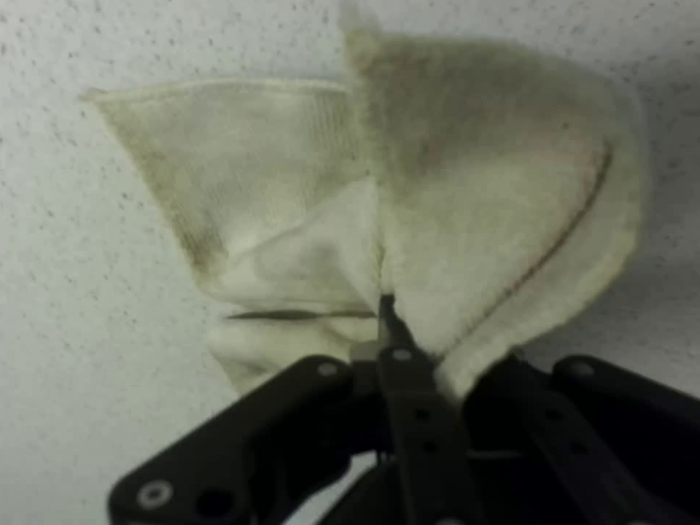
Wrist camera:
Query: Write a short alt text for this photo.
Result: A black robot gripper holds a piece of pale cloth above a light surface.
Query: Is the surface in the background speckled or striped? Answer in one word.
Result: Speckled
Query: What distance separates the towel located at (x=486, y=182) from the camera? No need to be exact.
Result: 15 cm
Query: Tell me: the point at (x=275, y=181) or the point at (x=171, y=322), which is nearer the camera?
Result: the point at (x=275, y=181)
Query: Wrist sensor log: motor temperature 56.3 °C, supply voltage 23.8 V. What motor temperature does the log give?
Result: The log gives a motor temperature of 56.3 °C.
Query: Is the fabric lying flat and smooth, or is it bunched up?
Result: The fabric is bunched up and folded where the gripper pinches it.
Query: Is the point at (x=655, y=243) at a shallower depth than the point at (x=471, y=241)?
Result: no
Query: Would you say the point at (x=45, y=370) is behind the point at (x=450, y=368), depth-wise, from the camera's view?
Result: yes
